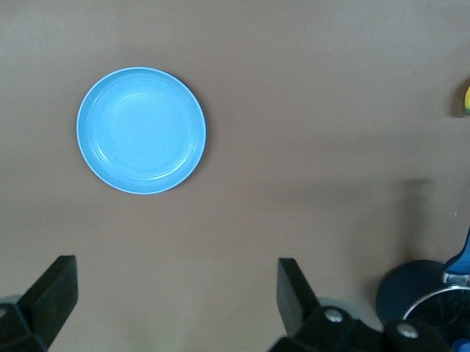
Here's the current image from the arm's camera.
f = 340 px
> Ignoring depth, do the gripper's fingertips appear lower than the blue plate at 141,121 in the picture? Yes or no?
Yes.
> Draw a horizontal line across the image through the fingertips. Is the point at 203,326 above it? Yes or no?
No.
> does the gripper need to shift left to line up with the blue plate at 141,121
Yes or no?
yes
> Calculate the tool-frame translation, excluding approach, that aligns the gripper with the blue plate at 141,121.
Aligning the claw with the blue plate at 141,121 in the gripper frame takes 83 mm to the left and 49 mm up.
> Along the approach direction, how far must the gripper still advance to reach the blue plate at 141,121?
The forward distance from the fingertips along the gripper's axis to the blue plate at 141,121 is 385 mm.
